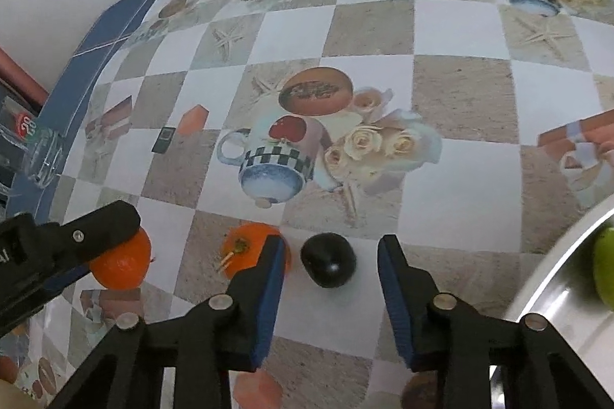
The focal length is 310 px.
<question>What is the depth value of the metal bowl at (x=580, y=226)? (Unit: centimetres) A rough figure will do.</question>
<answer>10 centimetres</answer>
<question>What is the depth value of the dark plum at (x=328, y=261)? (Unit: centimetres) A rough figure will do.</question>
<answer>14 centimetres</answer>
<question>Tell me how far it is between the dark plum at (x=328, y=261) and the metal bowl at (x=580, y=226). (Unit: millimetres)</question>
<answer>116 millimetres</answer>
